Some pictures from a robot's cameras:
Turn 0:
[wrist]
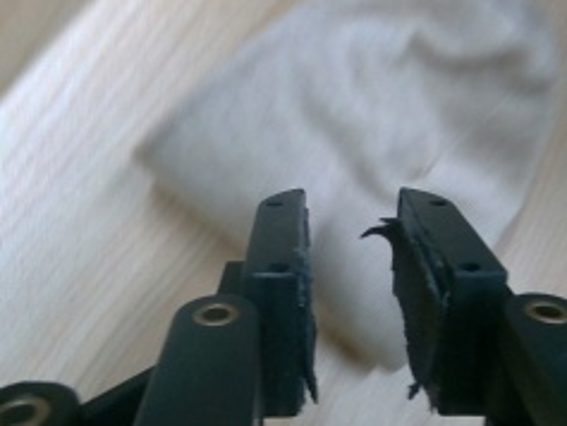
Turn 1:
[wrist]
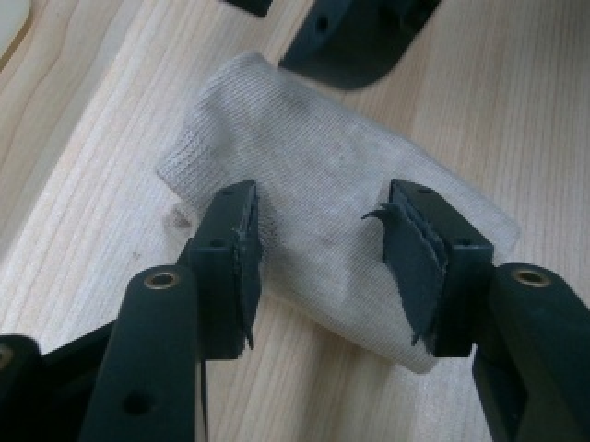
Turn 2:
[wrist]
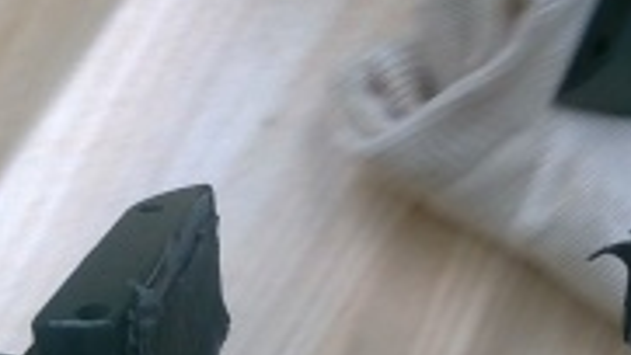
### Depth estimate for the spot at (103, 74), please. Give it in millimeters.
161 mm

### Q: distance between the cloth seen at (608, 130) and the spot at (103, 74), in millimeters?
103 mm

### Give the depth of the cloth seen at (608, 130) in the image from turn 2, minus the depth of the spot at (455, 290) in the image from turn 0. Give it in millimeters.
28 mm

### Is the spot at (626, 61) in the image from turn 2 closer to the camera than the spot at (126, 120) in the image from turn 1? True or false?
true

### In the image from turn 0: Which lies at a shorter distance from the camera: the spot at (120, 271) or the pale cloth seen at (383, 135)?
the spot at (120, 271)

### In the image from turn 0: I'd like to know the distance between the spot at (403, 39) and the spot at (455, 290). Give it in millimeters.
125 mm

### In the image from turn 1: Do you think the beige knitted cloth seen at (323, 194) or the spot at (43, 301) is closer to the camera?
the beige knitted cloth seen at (323, 194)

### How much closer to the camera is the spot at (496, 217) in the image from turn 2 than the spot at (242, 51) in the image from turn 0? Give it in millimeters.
46 mm

